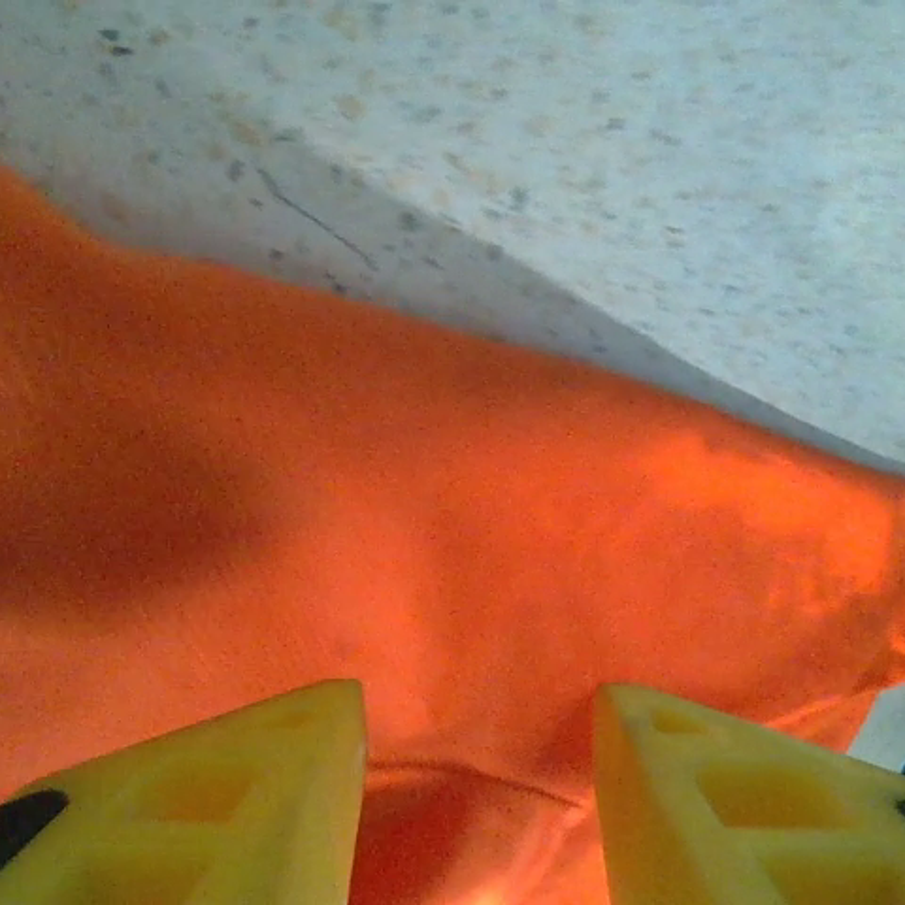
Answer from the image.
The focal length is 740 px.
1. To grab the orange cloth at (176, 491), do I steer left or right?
left
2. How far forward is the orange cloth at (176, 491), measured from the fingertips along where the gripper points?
0.035 m
